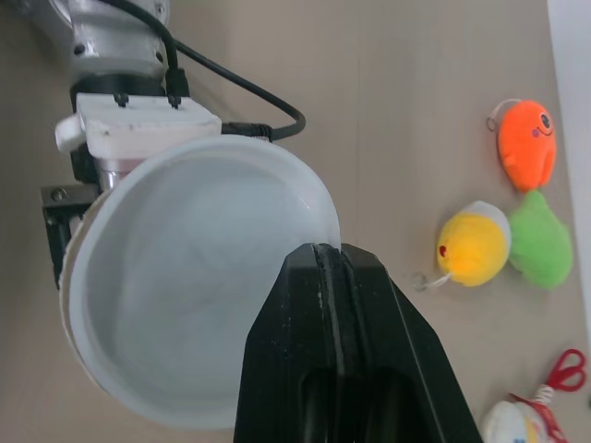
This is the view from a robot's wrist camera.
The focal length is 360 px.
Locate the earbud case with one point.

no earbud case in this image

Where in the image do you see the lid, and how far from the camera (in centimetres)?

[185, 278], 10.3 cm

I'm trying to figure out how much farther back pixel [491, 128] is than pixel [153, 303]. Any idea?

32.9 cm

